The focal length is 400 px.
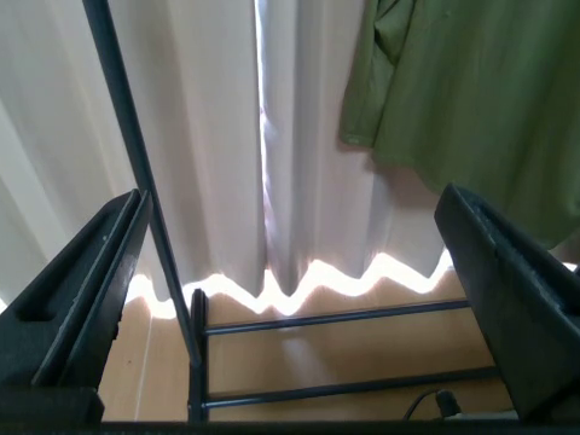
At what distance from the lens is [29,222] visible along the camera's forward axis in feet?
2.604

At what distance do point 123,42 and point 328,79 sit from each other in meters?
0.306

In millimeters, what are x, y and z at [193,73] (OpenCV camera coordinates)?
(-153, -228, 599)

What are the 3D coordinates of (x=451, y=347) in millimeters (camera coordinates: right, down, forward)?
(353, 286, 883)

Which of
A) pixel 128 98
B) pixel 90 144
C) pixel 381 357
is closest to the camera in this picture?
pixel 128 98

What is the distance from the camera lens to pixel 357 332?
90.6 cm

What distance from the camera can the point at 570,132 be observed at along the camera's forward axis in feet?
1.526

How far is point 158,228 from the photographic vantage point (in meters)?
0.538

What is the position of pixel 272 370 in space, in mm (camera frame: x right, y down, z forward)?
(-41, 330, 842)

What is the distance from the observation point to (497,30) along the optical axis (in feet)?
1.488

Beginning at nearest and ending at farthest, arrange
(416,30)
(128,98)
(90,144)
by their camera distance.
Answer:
(128,98), (416,30), (90,144)

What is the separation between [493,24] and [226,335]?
30.06 inches

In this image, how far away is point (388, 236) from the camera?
91.4 centimetres

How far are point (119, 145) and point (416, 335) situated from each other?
743mm

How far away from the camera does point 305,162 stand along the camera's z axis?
0.710m

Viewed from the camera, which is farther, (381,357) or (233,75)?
(381,357)

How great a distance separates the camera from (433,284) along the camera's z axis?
0.984m

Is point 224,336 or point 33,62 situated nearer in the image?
point 33,62

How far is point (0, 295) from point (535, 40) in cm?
115.9

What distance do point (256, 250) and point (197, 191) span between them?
0.182m

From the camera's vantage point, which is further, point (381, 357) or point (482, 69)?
point (381, 357)

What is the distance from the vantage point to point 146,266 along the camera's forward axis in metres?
0.864

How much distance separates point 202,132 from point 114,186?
217 millimetres
